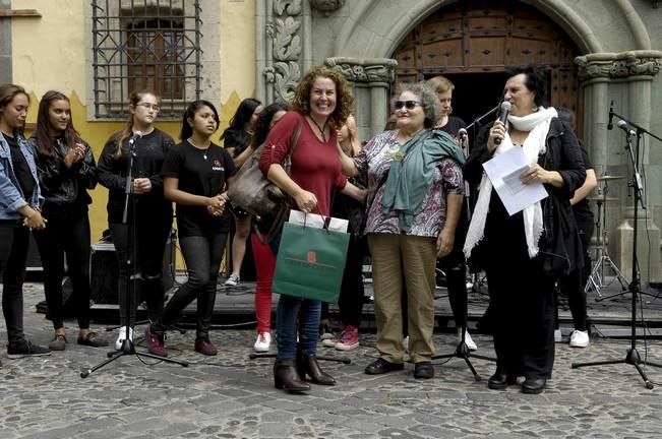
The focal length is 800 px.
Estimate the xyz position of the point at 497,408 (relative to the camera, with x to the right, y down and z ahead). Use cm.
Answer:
(98, 111, 469)

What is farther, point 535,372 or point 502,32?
point 502,32

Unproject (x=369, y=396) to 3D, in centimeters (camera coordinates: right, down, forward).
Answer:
(24, 109, 491)

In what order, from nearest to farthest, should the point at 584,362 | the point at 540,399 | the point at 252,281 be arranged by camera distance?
the point at 540,399 → the point at 584,362 → the point at 252,281

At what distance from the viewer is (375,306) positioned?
18.1 feet

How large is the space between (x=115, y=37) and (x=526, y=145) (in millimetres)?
7253

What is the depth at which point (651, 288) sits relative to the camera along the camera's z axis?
955cm

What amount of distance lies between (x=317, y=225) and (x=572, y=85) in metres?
6.82

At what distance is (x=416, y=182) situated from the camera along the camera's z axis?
524 cm

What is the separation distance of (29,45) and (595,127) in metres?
7.50

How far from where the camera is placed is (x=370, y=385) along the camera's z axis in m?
5.20

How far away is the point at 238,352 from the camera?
20.8 feet

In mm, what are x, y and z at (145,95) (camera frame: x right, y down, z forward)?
(-1459, -982, 6309)

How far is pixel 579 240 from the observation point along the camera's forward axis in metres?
5.12

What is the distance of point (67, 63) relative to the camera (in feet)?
35.1

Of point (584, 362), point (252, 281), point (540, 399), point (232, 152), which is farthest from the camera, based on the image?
point (252, 281)

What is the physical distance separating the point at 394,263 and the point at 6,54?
24.8ft

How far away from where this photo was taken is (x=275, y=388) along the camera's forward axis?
5.12m

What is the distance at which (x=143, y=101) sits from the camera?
6.25 meters

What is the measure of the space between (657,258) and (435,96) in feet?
19.1

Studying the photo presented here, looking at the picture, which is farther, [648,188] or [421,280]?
[648,188]

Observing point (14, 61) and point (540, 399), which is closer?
point (540, 399)

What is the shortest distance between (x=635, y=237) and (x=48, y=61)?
8.15m
